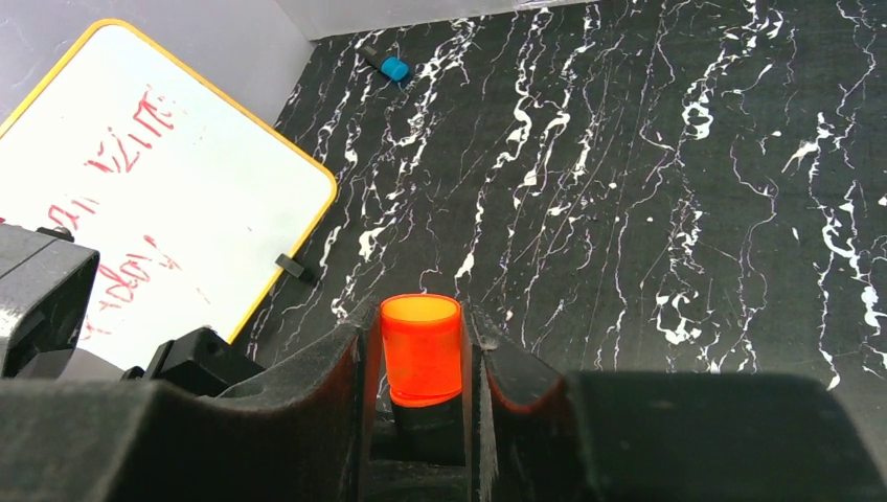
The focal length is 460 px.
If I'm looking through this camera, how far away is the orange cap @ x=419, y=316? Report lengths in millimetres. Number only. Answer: 142
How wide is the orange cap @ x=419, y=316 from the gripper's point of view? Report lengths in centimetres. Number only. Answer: 2.4
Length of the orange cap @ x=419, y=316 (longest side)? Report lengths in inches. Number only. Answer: 1.5
